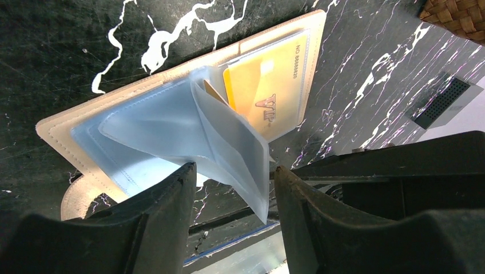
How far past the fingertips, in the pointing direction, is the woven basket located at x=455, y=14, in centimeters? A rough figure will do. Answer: 12 cm along the approach axis.
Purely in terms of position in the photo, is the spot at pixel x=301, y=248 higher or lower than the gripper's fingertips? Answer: In the photo, the spot at pixel x=301, y=248 appears lower than the gripper's fingertips.
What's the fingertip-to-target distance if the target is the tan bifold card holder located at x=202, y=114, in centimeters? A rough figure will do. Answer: The gap is 4 cm.
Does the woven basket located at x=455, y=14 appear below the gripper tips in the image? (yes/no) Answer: No.
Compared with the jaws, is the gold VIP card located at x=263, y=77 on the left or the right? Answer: Right, no doubt.
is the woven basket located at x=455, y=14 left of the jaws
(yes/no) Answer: no
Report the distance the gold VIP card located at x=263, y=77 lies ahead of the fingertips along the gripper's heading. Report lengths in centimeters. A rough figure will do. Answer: Around 4 cm forward.
